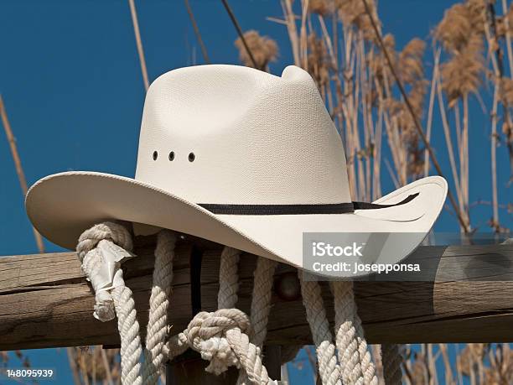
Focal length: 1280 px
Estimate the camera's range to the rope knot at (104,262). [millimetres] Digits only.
1053
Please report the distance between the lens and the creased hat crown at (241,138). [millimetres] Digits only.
1082
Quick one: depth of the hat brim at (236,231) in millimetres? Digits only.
1018
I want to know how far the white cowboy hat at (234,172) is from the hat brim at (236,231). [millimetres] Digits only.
75
